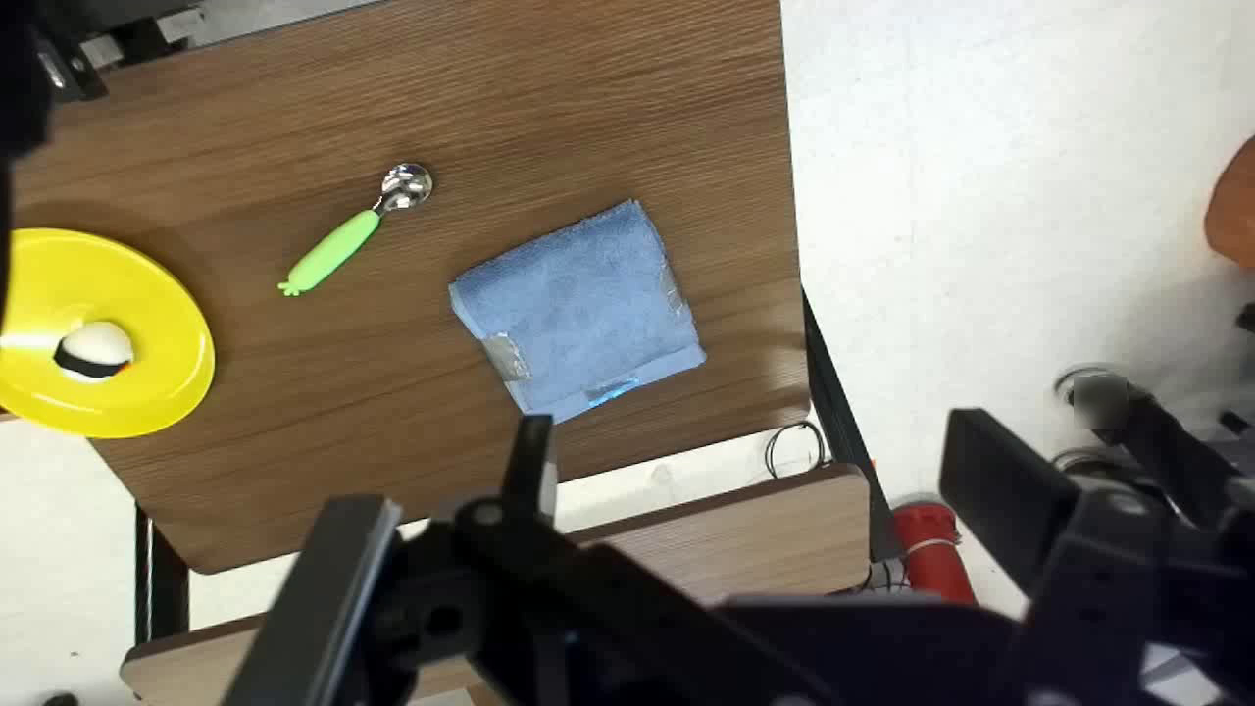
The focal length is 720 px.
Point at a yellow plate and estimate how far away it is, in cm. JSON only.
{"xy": [84, 280], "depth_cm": 53.6}
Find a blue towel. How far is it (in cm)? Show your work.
Location: (573, 310)
Edges: (488, 356), (672, 279)
Size in pixels = √((672 − 488)² + (356 − 279)²) = 199 px
Physical size ≈ 16.6 cm
Depth = focal length × physical size / size in pixels = 720 × 16.6 / 199 = 60.1 cm
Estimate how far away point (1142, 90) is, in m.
1.266
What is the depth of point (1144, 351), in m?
1.595
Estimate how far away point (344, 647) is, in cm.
8.4
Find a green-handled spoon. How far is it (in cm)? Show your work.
Location: (407, 179)
Edges: (296, 295), (425, 167)
Size in pixels = √((425 − 296)² + (295 − 167)²) = 182 px
Physical size ≈ 14.5 cm
Depth = focal length × physical size / size in pixels = 720 × 14.5 / 182 = 57.4 cm
